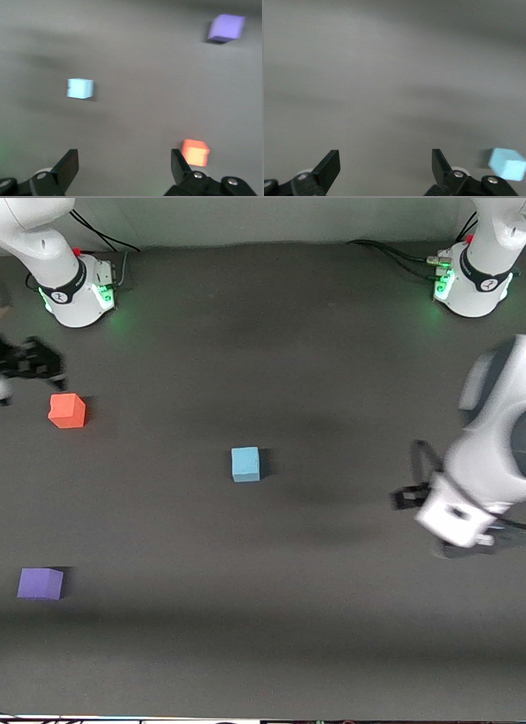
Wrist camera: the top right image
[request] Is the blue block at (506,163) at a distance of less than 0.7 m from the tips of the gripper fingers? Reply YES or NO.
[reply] YES
